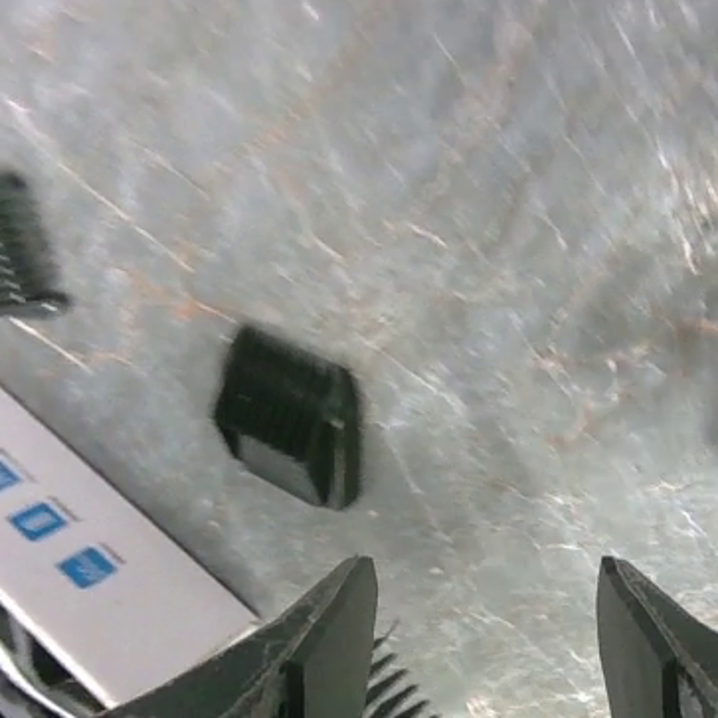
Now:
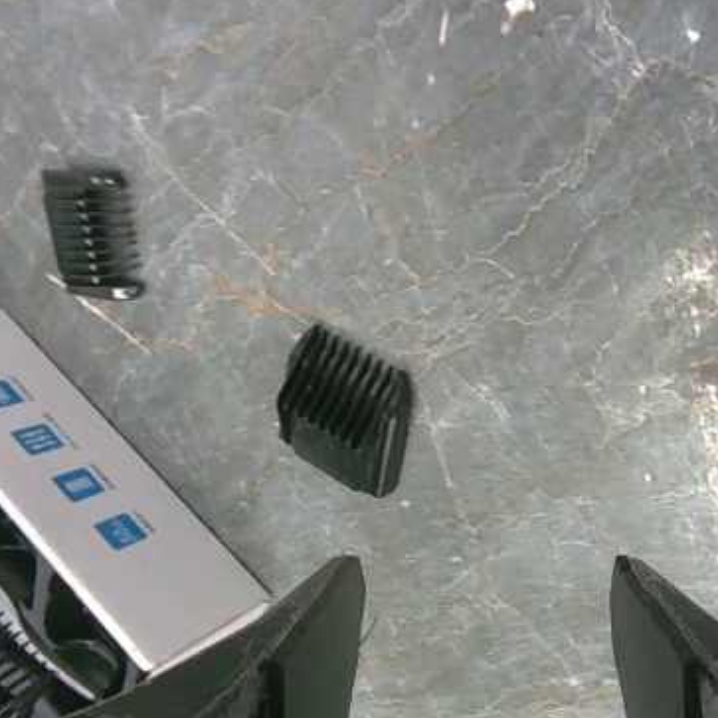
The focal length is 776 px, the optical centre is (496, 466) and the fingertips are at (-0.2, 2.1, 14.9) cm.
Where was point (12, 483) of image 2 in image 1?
out of view
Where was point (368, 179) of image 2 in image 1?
[265, 146]
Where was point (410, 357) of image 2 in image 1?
[347, 349]
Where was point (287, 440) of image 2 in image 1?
[236, 454]
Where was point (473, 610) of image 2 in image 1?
[463, 624]
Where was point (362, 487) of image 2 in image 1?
[320, 501]
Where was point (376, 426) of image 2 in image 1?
[324, 432]
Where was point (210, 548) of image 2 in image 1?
[188, 573]
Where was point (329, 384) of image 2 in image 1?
[267, 391]
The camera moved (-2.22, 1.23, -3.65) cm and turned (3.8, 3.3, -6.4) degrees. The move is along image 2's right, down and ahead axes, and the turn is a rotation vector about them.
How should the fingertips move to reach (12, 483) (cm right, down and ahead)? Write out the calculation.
Same point in image 1: out of view, so can't triangulate
Estimated depth ~ 30.9 cm
Right of the camera ~ -19.5 cm
Down from the camera ~ 0.7 cm
Offset = (right, down, depth) - fingertips = (-19.5, 0.7, 30.9) - (-0.2, 2.1, 14.9) = (-19.3, -1.4, 16.0) cm
Between the fingers? no
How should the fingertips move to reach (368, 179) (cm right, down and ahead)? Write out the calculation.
Same point in image 1: (265, 146)
Lens distortion: small
Without the rotation = (265, 146) rotated by (-3.8, -3.3, 6.4) degrees = (257, 174)
Parallax in x = 257 - 368 = -111 px
Pixels from centre = 257 - 496 = -239 px
Depth = (focal length * move right - pixels from centre * move ahead) / parallax = (776 * (-2.22) - (-239) * (-3.65)) / (-111) = (-1722.72 - 872.35) / (-111) = -2595.07 / (-111) = 23.4 cm
Right of the camera = (x - centre x) * depth / focal length = (368 - 496) * 23.4 / 776 = -3.9 cm
Down from the camera = (y - centre y) * depth / focal length = (179 - 466) * 23.4 / 776 = -8.7 cm
Offset = (right, down, depth) - fingertips = (-3.9, -8.7, 23.4) - (-0.2, 2.1, 14.9) = (-3.7, -10.8, 8.5) cm
Between the fingers? no
